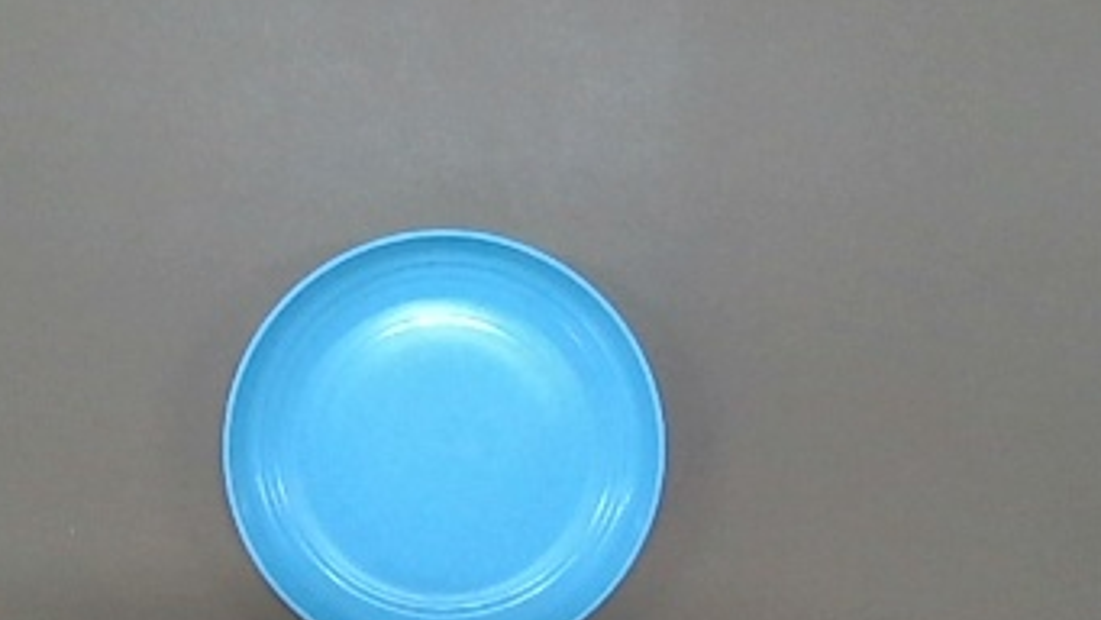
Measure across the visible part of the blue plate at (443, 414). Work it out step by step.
Real size ≈ 19.8 cm
Edge pixels: (224, 450), (663, 450)
Size in the image = 663 - 224 = 439 px
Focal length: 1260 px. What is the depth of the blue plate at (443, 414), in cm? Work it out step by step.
Depth = focal length · real size / size in the image = 1260 · 19.8 / 439 = 56.8 cm
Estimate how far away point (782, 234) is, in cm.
58.3
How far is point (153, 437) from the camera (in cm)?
58.6
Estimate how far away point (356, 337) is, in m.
0.579
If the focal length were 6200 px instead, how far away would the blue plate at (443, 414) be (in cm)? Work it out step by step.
Depth = focal length · real size / size in the image = 6200 · 19.8 / 439 = 279.6 cm
